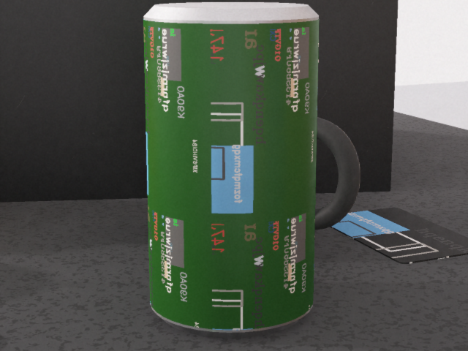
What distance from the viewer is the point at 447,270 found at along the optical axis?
408mm

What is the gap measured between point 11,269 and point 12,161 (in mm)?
127

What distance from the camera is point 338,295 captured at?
378mm

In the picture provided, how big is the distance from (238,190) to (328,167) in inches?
9.27

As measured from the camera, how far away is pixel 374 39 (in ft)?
1.74

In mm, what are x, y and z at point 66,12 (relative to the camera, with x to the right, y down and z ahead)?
(-95, -93, 507)

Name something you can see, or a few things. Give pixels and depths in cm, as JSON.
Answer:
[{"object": "card", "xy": [402, 235], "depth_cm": 45.8}]

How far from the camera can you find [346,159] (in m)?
0.40

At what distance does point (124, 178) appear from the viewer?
1.748 ft

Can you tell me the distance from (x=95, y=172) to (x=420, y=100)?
4994mm

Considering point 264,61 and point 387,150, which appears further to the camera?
point 387,150

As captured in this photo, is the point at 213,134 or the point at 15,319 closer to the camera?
the point at 213,134

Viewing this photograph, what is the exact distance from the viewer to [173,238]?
0.33m

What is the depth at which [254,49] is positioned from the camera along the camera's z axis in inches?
12.06

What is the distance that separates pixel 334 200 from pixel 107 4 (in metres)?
0.19

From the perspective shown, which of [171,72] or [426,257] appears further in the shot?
[426,257]

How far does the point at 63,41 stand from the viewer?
0.51 m

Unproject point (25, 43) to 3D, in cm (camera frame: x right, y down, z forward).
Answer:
(-12.0, -7.6, 50.9)
